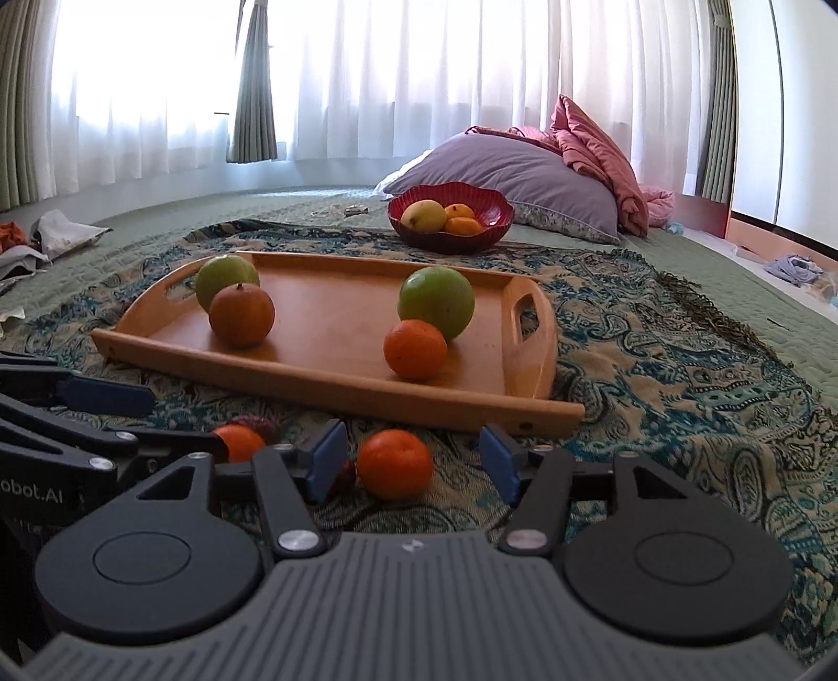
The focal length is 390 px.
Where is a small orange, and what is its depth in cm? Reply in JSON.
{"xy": [414, 348], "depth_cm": 24.0}
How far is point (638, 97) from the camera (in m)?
1.262
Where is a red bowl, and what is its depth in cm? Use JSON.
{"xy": [450, 216], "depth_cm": 64.5}
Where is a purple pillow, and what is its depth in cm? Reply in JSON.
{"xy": [508, 175], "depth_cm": 94.8}
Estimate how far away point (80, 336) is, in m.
0.276
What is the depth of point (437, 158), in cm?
107.5
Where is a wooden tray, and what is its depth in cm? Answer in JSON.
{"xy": [335, 382], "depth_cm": 21.4}
